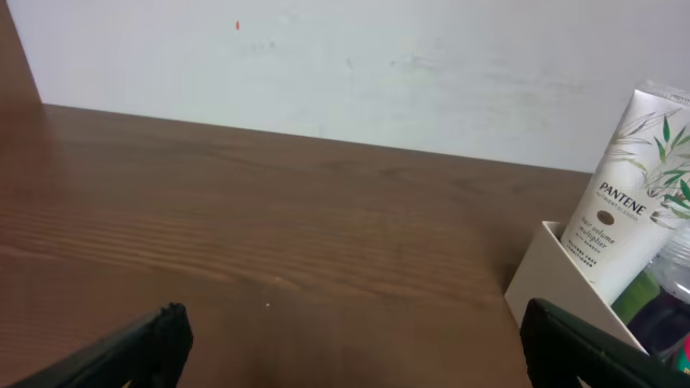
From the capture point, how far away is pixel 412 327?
0.298 metres

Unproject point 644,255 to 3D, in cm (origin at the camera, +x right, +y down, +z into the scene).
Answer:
(19.2, 4.0, 22.5)

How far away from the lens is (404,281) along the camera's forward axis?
342mm

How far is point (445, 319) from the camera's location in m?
0.307

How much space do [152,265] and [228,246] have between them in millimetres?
69

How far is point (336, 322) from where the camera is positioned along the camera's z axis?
0.957ft

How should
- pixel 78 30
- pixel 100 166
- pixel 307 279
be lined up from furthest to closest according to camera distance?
pixel 78 30 > pixel 100 166 > pixel 307 279

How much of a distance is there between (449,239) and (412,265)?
72 millimetres

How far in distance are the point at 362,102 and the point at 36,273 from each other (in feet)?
1.516

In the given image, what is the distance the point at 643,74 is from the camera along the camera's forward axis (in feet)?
1.743

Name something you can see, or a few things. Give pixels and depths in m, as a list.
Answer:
- Pantene tube (632,199): 0.221 m

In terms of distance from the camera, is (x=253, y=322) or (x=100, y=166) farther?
(x=100, y=166)

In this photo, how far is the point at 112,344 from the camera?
0.069m

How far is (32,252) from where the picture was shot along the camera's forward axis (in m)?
0.317

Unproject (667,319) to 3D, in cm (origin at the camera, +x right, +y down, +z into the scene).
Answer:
(22.1, 8.6, 23.9)

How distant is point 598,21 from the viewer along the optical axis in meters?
0.497

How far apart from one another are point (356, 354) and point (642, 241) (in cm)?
20.9

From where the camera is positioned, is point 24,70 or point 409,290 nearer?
point 409,290
